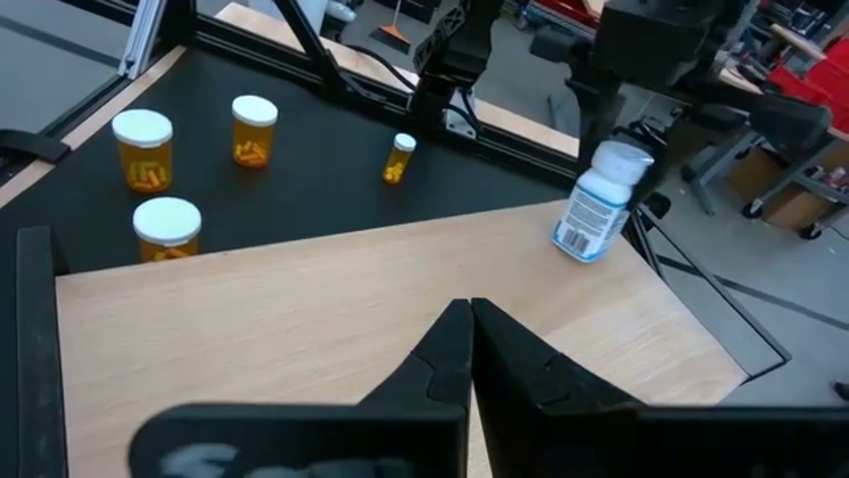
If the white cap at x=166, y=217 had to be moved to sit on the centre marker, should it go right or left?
right

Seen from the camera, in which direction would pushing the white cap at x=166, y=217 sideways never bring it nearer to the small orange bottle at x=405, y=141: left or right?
left

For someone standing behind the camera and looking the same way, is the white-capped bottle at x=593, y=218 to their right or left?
right

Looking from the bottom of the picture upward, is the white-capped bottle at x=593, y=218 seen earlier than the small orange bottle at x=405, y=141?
yes

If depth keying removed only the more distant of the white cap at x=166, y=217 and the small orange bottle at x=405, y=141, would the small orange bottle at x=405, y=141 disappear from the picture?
yes

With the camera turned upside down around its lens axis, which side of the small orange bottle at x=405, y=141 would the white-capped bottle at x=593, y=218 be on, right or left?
left

